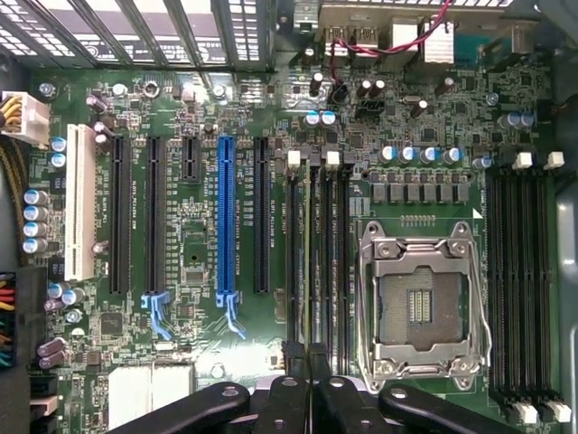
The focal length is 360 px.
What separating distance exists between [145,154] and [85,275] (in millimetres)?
77

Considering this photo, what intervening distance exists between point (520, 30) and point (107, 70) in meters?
0.24

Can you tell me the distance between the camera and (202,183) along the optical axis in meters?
0.21

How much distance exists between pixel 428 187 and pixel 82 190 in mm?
201

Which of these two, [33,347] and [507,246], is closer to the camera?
[33,347]

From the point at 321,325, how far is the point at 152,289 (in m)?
0.10

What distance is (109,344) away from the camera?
0.21 metres

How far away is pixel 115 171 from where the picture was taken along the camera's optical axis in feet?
0.67

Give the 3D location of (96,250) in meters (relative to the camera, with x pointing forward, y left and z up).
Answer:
(0.198, 0.108, -0.017)

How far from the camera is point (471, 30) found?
0.20 m

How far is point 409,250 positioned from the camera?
21.4 centimetres

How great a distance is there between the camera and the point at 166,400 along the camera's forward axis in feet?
0.65

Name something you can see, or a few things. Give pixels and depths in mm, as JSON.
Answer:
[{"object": "empty processor socket", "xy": [420, 308], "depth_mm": 215}, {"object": "ram", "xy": [307, 254], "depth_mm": 207}]

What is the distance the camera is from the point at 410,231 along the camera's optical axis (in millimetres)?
219

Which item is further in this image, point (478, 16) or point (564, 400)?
point (564, 400)

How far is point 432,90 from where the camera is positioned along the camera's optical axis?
22.3cm

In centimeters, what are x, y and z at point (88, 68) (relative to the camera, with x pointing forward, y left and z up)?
(21.0, 11.9, 9.1)
